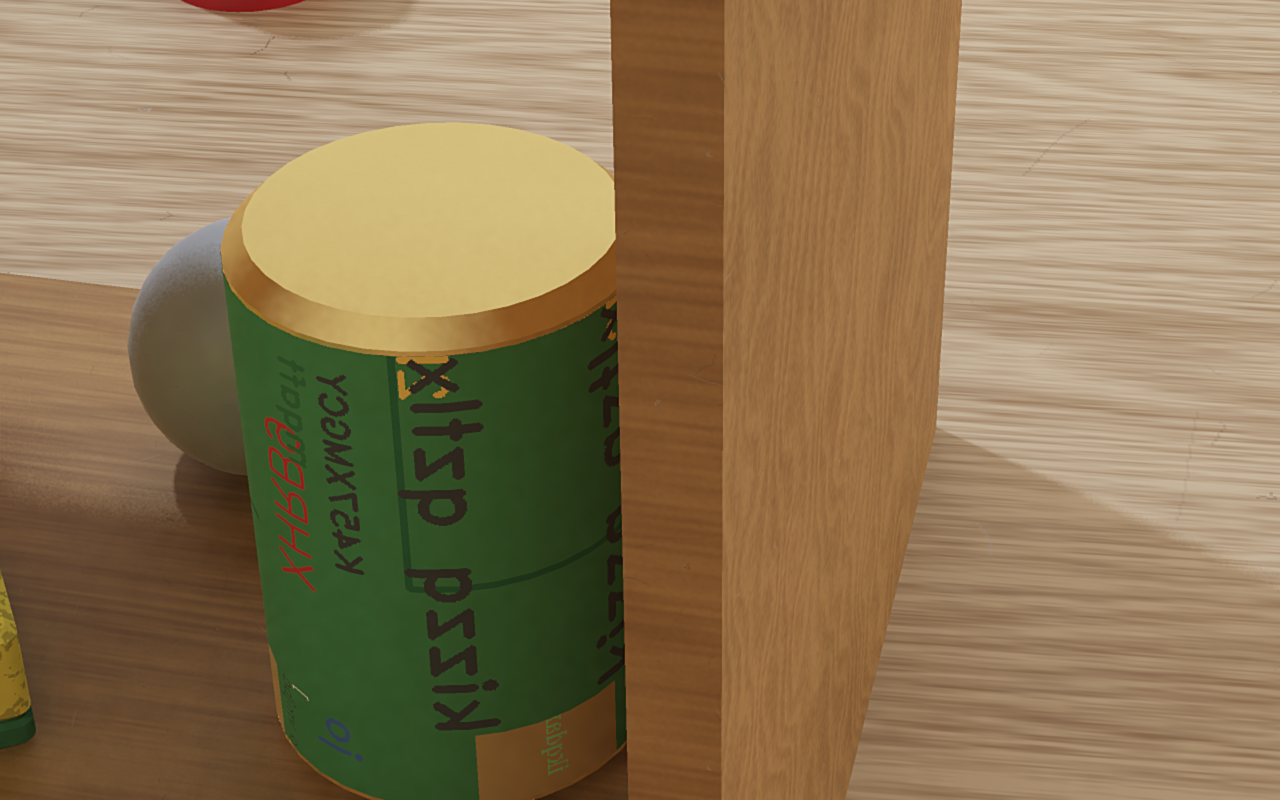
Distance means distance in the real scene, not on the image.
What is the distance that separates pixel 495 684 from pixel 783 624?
0.301ft

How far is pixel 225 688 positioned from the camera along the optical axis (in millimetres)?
522

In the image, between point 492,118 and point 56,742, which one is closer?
point 56,742

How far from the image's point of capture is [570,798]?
0.494m

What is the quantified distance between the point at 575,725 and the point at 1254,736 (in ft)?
0.461

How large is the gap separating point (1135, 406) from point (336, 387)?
0.815 feet

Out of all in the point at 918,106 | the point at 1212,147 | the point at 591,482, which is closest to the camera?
the point at 591,482

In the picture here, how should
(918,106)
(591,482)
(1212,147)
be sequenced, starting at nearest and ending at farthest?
(591,482), (918,106), (1212,147)

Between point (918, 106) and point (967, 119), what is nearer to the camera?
point (918, 106)

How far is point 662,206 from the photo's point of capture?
0.992ft

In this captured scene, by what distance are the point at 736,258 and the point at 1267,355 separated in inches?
13.87

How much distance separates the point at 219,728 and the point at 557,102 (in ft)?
0.933

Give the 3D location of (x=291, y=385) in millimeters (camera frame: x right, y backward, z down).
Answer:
(-58, -441, -2)

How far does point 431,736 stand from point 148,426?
15.2 centimetres

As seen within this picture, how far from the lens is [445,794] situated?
1.586ft

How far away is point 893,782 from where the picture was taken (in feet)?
1.690

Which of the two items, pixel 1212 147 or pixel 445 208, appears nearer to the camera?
pixel 445 208

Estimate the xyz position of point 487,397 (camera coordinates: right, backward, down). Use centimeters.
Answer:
(-2.5, -43.5, 0.0)

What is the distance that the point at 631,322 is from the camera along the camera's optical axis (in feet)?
1.025

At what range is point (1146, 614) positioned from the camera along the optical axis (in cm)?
55.6

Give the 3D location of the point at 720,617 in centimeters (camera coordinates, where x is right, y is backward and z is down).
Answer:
(1.0, -33.5, 2.8)

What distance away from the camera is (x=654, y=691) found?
345 mm

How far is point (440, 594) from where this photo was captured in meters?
0.457
